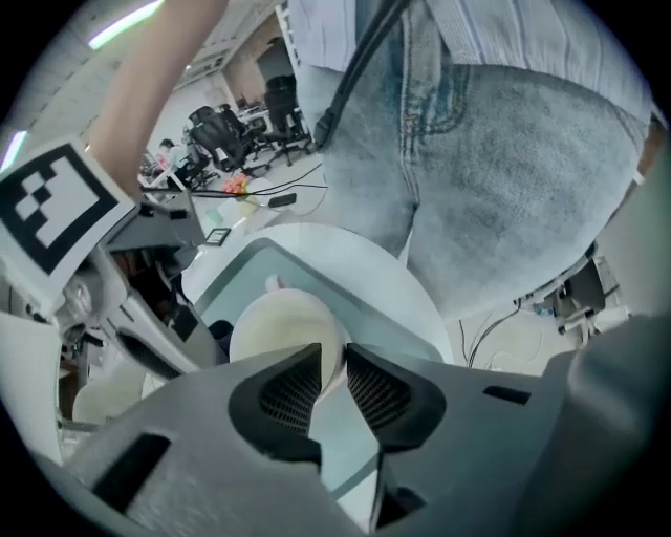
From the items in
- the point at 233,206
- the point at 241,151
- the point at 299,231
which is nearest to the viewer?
the point at 299,231

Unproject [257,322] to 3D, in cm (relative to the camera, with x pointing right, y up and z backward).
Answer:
(-6.3, -4.5, -11.7)

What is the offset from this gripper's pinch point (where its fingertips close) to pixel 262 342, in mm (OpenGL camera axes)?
(-67, -8, -5)

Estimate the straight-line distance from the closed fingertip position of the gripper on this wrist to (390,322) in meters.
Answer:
0.088

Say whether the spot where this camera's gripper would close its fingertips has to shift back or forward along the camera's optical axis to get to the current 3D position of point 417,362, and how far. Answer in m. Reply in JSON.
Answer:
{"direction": "back", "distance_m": 0.039}

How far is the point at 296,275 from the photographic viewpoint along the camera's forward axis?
22.7 cm

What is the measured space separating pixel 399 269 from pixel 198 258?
90.9 centimetres

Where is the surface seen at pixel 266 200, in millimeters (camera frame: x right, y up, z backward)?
(-381, 370, -807)

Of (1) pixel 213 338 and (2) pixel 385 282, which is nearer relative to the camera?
(1) pixel 213 338

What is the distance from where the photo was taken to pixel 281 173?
6.464ft

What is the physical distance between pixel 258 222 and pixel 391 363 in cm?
81.1

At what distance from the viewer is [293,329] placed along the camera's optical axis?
0.395 feet

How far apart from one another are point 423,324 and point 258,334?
174mm

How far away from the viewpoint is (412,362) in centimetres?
7.2

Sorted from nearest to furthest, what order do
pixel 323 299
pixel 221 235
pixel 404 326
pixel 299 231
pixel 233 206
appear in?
pixel 404 326
pixel 323 299
pixel 299 231
pixel 221 235
pixel 233 206

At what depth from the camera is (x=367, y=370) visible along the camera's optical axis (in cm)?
8.3

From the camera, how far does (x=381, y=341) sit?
0.164 metres

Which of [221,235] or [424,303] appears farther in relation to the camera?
[221,235]

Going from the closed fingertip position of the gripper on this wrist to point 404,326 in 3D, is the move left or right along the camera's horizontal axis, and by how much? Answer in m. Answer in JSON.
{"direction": "right", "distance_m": 0.072}

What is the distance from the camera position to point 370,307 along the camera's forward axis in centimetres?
18.8

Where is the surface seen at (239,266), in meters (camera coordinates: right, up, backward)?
(-0.171, 0.000, -0.258)

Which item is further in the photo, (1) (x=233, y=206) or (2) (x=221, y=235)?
(1) (x=233, y=206)

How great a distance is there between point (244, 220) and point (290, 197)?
268mm

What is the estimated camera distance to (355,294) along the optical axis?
200 mm

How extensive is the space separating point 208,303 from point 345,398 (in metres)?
0.263

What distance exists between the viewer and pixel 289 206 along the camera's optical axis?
772mm

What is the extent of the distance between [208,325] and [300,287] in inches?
6.92
